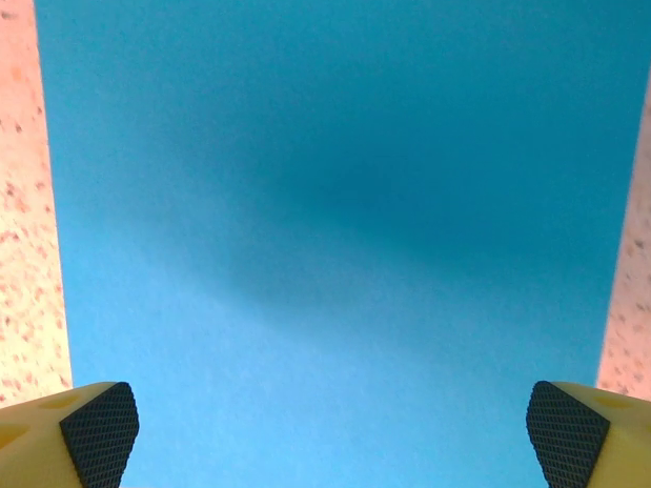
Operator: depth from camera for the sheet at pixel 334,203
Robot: The estimated depth of the sheet at pixel 334,203 from the camera is 14cm.
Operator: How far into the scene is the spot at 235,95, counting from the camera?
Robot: Measured from the camera, the spot at 235,95 is 13cm away.
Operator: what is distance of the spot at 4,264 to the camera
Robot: The spot at 4,264 lies at roughly 14cm from the camera.
